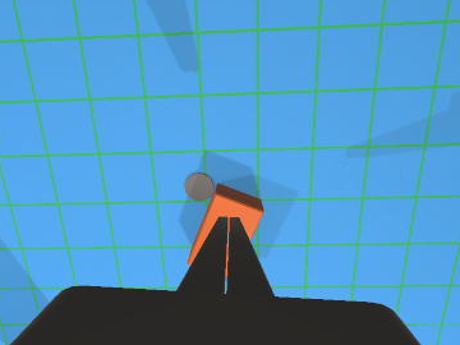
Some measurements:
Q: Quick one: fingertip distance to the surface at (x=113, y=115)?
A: 13.8cm
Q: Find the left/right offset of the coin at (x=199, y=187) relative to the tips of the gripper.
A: 2.7cm left
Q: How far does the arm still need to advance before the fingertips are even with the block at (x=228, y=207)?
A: 5.1cm
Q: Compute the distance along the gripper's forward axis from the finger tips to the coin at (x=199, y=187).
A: 7.7cm
